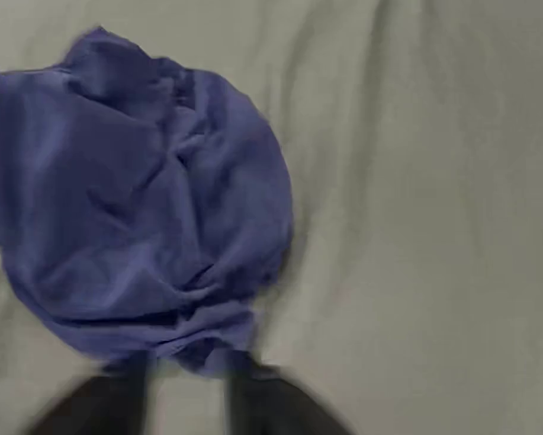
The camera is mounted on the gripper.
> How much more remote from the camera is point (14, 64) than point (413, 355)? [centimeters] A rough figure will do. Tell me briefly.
Close to 12 centimeters.
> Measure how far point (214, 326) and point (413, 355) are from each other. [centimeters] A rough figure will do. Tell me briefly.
Around 12 centimeters, point to point.
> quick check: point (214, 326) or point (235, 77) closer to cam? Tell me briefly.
Point (214, 326), it seems.
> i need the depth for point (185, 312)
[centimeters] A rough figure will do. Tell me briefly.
It's roughly 18 centimeters from the lens.
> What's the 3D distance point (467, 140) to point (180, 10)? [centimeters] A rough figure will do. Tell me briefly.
Roughly 31 centimeters.
